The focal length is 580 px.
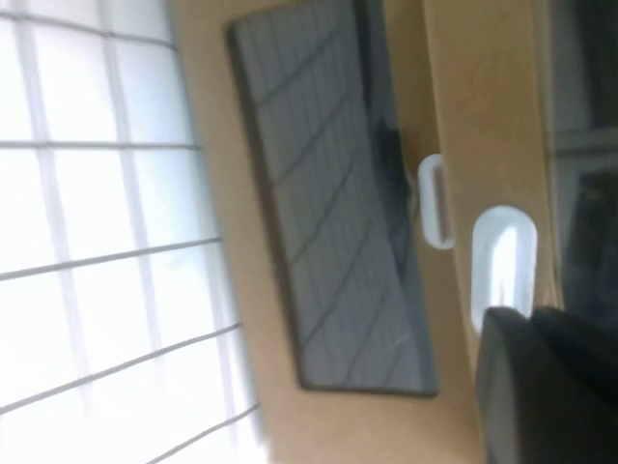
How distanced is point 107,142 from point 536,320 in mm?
207

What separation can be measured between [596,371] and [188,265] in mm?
230

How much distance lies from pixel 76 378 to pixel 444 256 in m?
0.160

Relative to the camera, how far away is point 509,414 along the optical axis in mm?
99

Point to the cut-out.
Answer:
(502, 262)

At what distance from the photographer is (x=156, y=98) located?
0.281 m

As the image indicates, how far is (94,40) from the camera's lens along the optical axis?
254 mm

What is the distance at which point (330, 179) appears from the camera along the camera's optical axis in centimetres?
26.9

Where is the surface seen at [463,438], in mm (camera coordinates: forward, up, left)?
(245, -83, -68)

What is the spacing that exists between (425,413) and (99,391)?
0.140 m

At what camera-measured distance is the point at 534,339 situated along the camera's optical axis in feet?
0.310

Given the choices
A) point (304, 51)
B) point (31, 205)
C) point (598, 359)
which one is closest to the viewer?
point (598, 359)

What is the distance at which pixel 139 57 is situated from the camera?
274mm

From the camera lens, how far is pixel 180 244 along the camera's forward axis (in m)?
0.289

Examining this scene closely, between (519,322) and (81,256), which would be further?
(81,256)

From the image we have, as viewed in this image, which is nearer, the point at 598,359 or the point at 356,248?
the point at 598,359

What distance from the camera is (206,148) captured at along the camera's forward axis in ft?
0.960

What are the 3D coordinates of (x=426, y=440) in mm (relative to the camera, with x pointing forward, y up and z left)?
(257, -88, -55)
